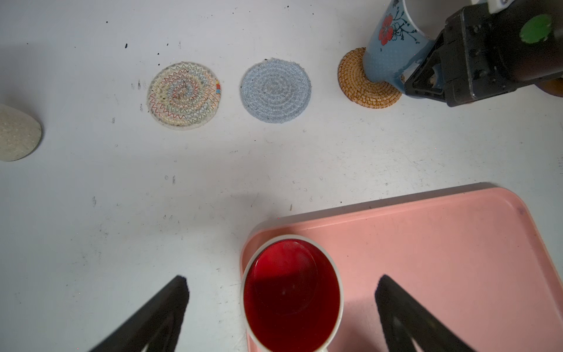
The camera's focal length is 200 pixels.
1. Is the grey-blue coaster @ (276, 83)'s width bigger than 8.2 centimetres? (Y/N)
Y.
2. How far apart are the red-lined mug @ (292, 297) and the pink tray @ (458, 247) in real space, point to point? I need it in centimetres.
Roughly 22.3 centimetres.
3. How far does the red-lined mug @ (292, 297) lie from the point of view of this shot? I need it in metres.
Roughly 0.224 metres.
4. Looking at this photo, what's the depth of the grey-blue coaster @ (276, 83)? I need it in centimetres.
Roughly 30.2 centimetres.
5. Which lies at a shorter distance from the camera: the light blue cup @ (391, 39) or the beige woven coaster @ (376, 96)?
The light blue cup.
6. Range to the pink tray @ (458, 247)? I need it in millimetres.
Roughly 255 millimetres.
